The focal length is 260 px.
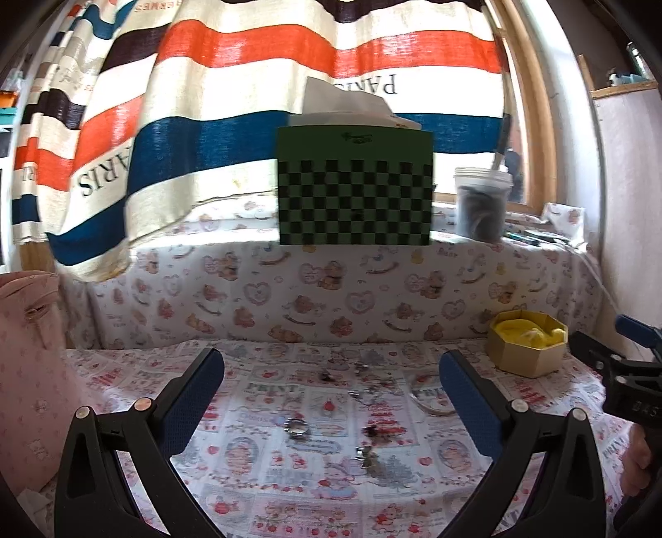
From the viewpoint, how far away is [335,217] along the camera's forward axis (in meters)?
0.26

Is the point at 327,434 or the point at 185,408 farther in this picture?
the point at 327,434

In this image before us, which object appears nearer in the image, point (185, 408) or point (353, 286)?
point (185, 408)

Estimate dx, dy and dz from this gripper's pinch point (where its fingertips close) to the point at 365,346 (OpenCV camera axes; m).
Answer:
(0.048, 0.057, 0.192)

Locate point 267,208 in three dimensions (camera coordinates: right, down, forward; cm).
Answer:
(-10.0, -10.9, 39.1)

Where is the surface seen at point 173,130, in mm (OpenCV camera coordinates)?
(-150, -140, 179)

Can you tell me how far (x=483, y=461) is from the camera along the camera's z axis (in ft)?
0.44

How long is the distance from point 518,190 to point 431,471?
0.57 m

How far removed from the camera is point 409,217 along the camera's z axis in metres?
0.26

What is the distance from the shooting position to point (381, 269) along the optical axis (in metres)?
0.30

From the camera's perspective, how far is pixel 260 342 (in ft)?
1.08

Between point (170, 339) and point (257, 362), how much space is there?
173 mm

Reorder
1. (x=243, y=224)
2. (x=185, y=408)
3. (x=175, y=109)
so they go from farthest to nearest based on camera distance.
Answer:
1. (x=243, y=224)
2. (x=175, y=109)
3. (x=185, y=408)

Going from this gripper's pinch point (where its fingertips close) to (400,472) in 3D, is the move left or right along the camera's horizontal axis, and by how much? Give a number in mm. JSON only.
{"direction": "right", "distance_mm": 53}

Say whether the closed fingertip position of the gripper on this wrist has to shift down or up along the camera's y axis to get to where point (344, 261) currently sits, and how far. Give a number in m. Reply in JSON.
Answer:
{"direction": "up", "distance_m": 0.052}

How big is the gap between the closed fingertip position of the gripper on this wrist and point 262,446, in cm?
12.3

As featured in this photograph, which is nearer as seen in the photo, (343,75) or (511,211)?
(343,75)

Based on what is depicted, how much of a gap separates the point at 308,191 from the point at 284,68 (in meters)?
0.18

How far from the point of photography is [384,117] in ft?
0.80

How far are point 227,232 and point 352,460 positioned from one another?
33.2 centimetres

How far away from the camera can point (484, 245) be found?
0.29m

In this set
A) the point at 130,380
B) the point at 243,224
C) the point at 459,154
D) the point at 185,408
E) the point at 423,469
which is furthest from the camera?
the point at 243,224

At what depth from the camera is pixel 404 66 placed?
263mm

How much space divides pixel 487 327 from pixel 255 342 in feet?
1.11

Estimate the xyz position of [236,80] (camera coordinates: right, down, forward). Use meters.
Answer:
(-0.115, -0.239, 0.227)

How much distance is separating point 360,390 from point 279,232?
189 millimetres

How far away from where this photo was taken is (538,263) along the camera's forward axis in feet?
0.94
